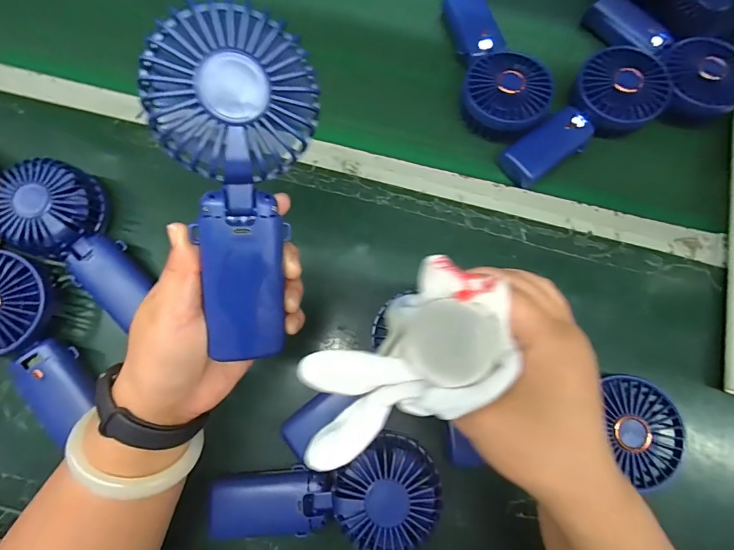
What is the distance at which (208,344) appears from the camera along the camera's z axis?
22.4 centimetres

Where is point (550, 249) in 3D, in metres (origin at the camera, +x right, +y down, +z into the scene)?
(0.178, -0.025, 0.392)

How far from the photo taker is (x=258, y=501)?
1.041ft

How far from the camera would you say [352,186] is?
1.316 feet

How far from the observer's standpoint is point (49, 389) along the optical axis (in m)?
0.332

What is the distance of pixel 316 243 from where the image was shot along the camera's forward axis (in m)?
0.390

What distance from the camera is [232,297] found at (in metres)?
0.217

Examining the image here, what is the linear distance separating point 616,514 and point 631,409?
6.07 inches

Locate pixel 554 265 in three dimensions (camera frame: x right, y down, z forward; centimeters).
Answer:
(18.0, -0.9, 38.8)

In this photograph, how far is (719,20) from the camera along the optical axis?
0.420 m

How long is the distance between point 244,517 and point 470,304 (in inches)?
10.08

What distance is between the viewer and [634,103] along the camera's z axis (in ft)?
1.284

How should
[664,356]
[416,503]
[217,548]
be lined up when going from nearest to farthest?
[416,503] < [217,548] < [664,356]

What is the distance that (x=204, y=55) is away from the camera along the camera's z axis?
7.15 inches

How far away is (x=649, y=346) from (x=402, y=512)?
10.70 inches

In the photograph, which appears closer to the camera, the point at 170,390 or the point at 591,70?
the point at 170,390

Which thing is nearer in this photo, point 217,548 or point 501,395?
point 501,395

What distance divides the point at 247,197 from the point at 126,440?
15.7cm

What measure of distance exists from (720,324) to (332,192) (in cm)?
38.5

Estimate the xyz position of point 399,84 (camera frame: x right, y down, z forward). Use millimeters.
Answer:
(38, -228, 479)

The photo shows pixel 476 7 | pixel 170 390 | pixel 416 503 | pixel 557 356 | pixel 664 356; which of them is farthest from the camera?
pixel 476 7

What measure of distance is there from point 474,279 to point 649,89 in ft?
1.131

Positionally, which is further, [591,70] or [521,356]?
[591,70]
